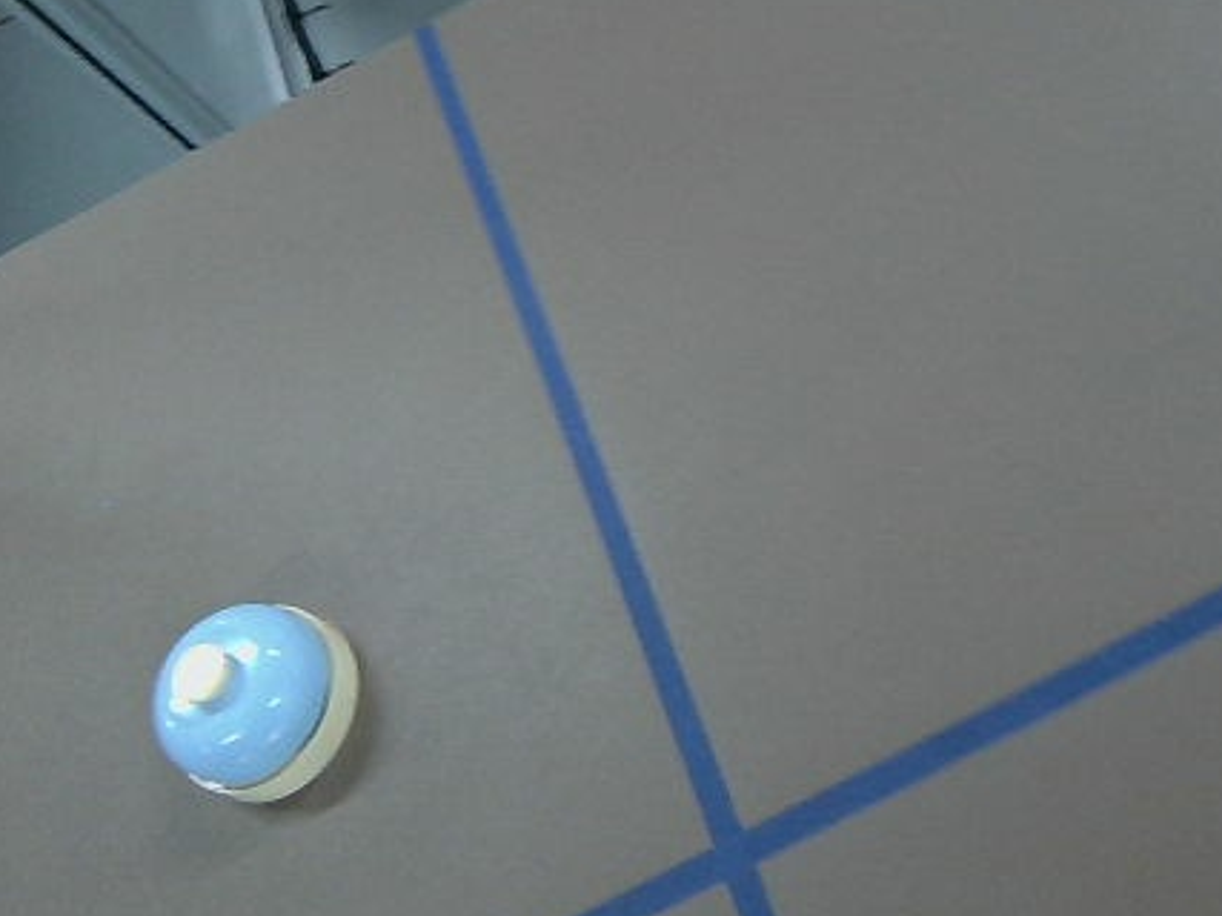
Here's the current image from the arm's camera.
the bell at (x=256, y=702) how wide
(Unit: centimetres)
6.4

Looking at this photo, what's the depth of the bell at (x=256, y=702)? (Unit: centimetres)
42.3

